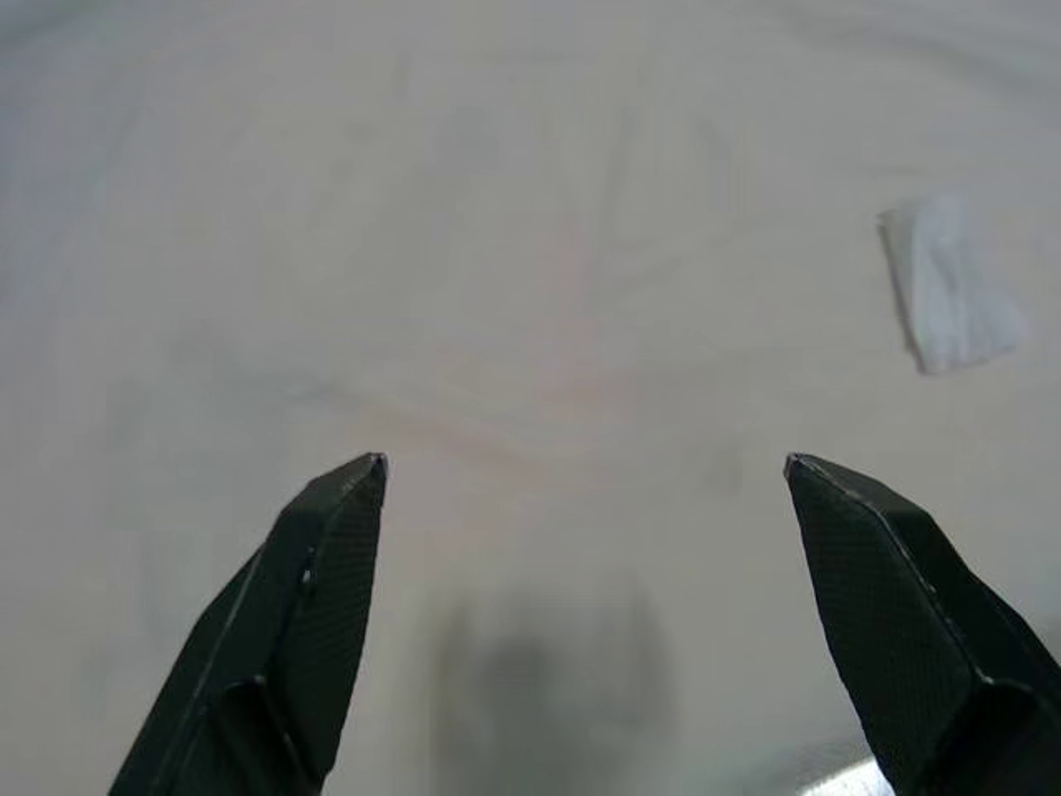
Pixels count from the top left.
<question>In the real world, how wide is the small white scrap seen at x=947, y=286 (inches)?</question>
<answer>2.0 inches</answer>
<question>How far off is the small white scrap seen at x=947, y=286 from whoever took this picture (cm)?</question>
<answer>34.1 centimeters</answer>
